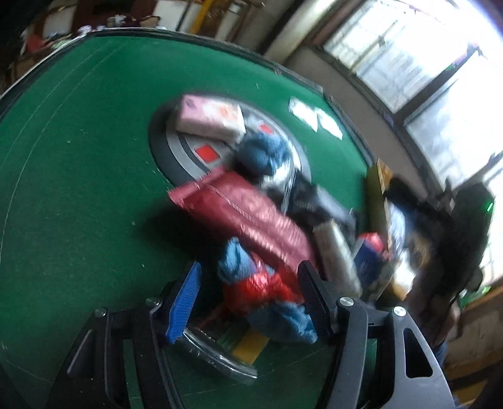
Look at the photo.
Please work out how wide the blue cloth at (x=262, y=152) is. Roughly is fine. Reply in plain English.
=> I'd say 5 cm.
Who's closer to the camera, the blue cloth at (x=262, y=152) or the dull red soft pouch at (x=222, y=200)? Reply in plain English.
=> The dull red soft pouch.
